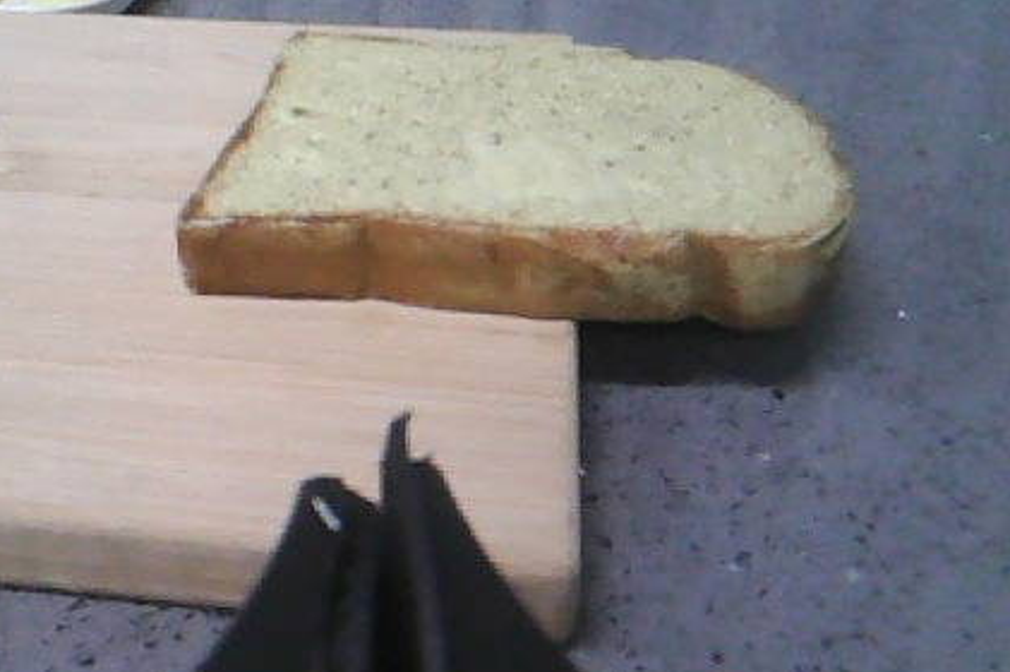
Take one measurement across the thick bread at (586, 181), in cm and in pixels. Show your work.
True size ~ 14.0 cm
Edges: (222, 155), (853, 201)
Apparent size = sqrt((853 - 222)**2 + (201 - 155)**2) = 633 px
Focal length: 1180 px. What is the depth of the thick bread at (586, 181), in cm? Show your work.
Distance from the camera = focal length * true size / apparent size = 1180 * 14.0 / 633 = 26.1 cm
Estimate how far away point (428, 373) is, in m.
0.231
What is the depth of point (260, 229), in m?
0.246
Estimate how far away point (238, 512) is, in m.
0.198
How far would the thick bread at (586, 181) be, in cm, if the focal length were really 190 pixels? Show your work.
Distance from the camera = focal length * true size / apparent size = 190 * 14.0 / 633 = 4.2 cm
